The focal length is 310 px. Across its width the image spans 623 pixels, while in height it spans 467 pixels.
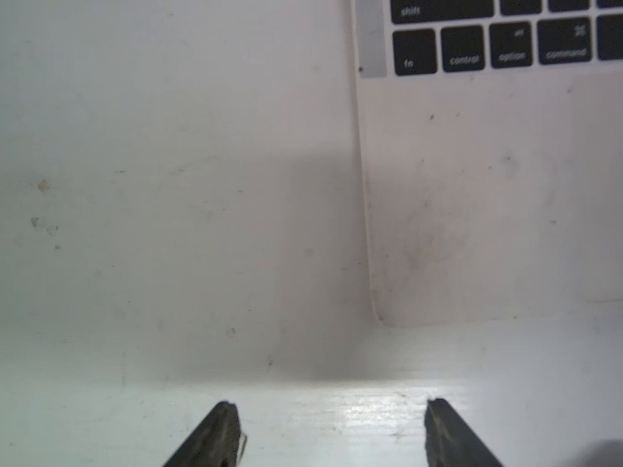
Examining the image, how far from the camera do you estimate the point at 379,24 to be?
0.393ft

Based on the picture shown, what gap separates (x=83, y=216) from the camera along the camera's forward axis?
0.446 ft

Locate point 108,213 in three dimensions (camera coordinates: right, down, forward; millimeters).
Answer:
(-84, -7, 135)

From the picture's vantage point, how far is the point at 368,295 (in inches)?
4.98

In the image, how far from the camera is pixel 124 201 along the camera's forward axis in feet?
0.441

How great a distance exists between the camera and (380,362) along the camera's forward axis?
0.127 metres

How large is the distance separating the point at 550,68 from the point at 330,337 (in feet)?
0.439

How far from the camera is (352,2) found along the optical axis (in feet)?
0.399

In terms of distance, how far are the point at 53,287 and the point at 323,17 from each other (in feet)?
0.506

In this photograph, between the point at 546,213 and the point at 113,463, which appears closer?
the point at 546,213

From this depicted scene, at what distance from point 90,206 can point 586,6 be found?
21.3cm

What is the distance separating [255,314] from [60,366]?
0.282 feet

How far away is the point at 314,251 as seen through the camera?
5.06 inches

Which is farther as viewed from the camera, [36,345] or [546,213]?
[36,345]

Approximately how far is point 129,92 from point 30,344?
108 millimetres

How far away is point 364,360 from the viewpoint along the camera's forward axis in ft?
0.418

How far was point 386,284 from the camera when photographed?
11.8 centimetres

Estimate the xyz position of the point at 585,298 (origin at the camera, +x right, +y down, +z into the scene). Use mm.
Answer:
(112, 25, 116)

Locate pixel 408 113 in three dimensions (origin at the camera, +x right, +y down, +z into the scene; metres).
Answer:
(0.039, -0.044, 0.120)

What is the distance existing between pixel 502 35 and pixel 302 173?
0.307 ft
